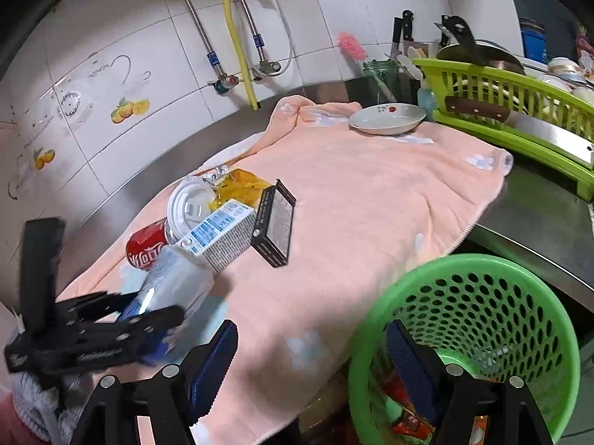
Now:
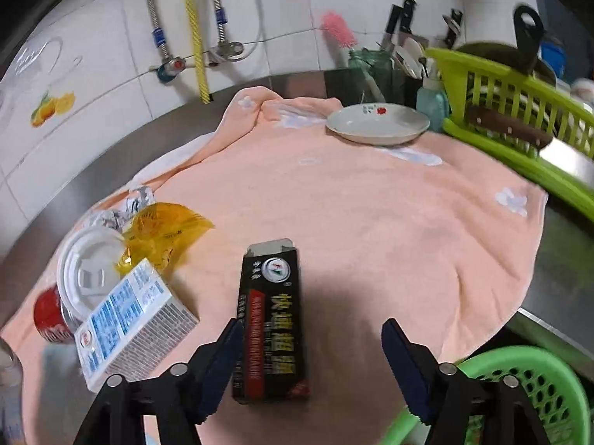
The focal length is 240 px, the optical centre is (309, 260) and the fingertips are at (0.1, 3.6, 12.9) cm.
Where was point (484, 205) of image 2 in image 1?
[454, 164]
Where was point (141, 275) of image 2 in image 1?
[230, 205]
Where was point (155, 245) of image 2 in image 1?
[237, 192]
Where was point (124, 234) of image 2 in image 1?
[216, 186]
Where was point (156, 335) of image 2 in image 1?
[240, 234]
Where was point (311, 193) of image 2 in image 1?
[336, 165]
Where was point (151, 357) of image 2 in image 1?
[234, 249]
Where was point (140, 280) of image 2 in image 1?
[229, 207]
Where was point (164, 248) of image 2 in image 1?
[242, 196]
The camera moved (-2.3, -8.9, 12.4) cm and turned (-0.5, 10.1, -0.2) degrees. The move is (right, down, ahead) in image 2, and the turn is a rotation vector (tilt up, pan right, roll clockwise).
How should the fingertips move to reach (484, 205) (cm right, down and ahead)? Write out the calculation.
Same point in image 1: (454, 164)
Lens distortion: noticeable, but triangulation still works here
Without the rotation = (454, 164) rotated by (0.5, -10.1, 0.2) degrees = (402, 170)
Parallax in x = 402 - 484 = -82 px
Pixels from centre = 402 - 309 = 93 px
Depth = (focal length * move right - pixels from centre * move ahead) / parallax = (240 * (-2.3) - 93 * 12.4) / (-82) = (-552 - 1153.2) / (-82) = -1705.2 / (-82) = 20.8 cm
Right of the camera ~ 19.4 cm
Down from the camera ~ -6.1 cm
Offset = (right, down, depth) - fingertips = (19.4, -6.1, 20.8) - (0.1, 3.6, 12.9) = (19.3, -9.7, 7.9) cm
Between the fingers? no
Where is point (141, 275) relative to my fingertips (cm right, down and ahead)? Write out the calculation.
Same point in image 1: (230, 205)
Lens distortion: too large to triangulate
Depth ~ 15.7 cm
Right of the camera ~ -13.4 cm
Down from the camera ~ 1.2 cm
Offset = (right, down, depth) - fingertips = (-13.4, 1.2, 15.7) - (0.1, 3.6, 12.9) = (-13.5, -2.4, 2.8) cm
Between the fingers? no
